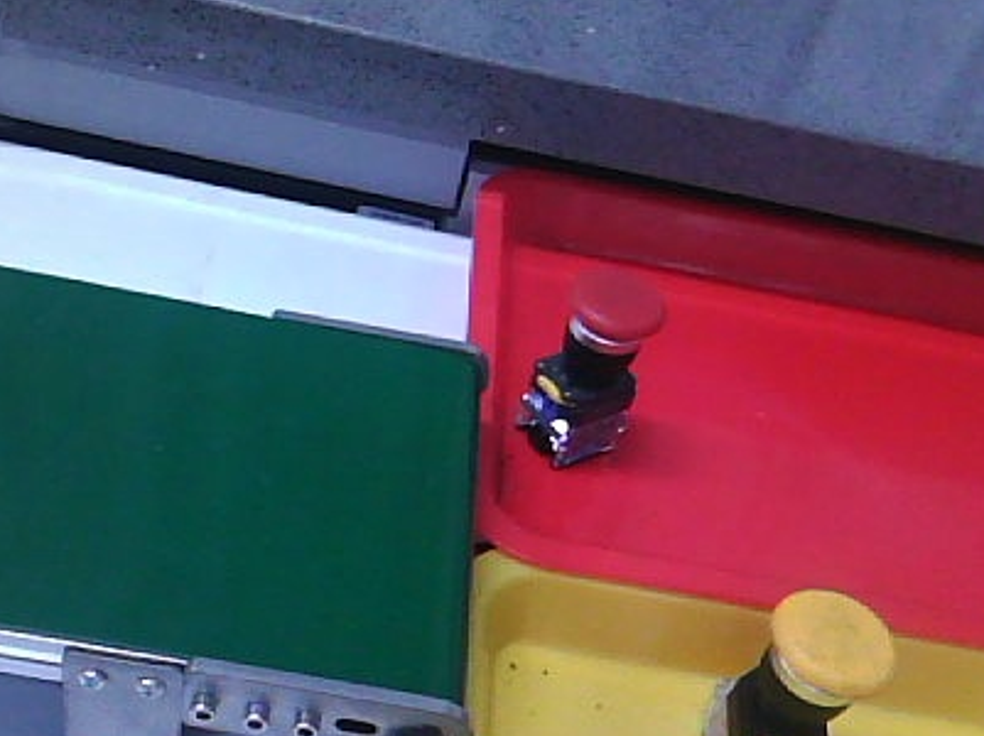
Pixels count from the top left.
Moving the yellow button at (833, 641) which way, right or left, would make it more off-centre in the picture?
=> right
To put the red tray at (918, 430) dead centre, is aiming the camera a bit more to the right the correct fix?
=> yes
